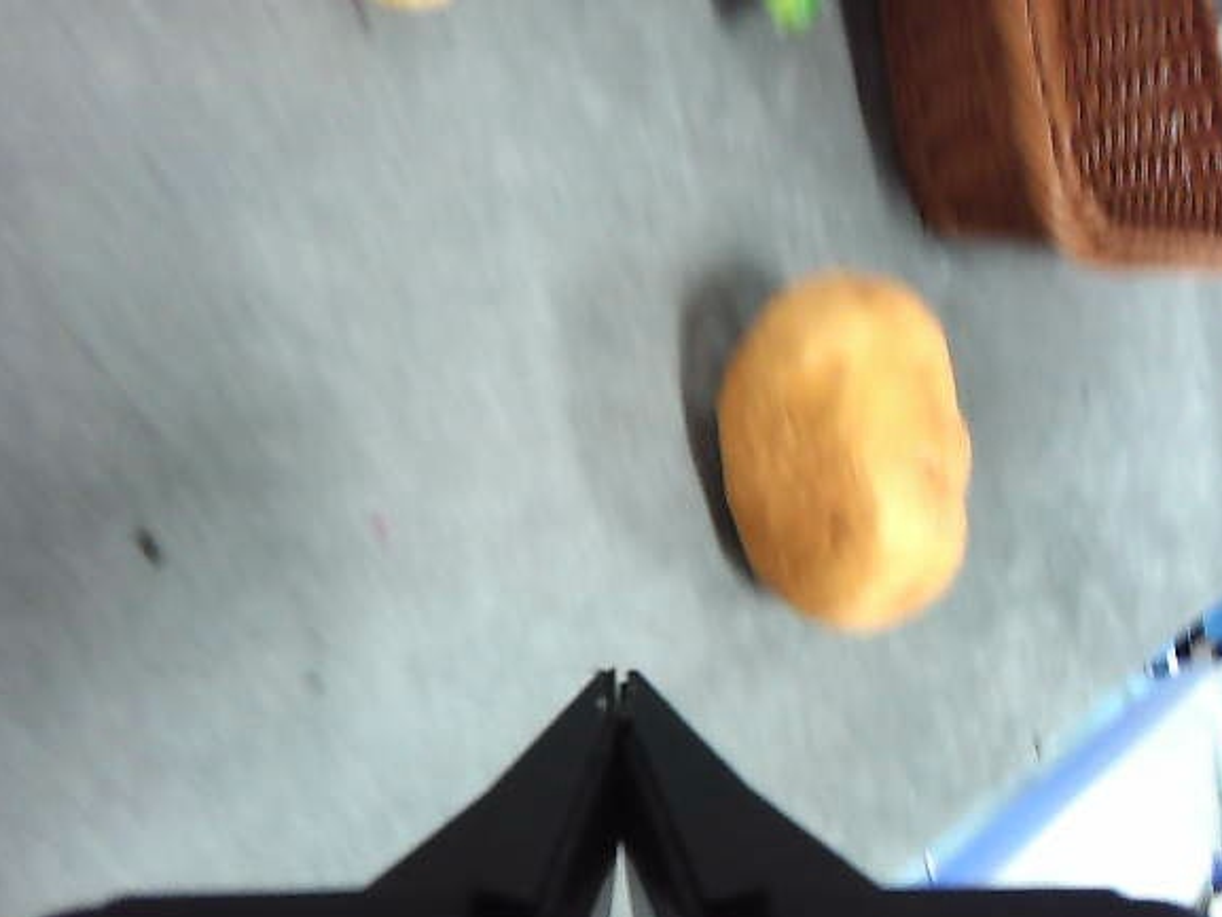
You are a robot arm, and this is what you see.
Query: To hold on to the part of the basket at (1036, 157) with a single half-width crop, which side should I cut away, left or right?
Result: Left.
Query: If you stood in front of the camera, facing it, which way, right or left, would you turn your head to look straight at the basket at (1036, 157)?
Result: Left.
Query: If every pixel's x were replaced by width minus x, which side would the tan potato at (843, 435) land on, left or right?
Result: Left.
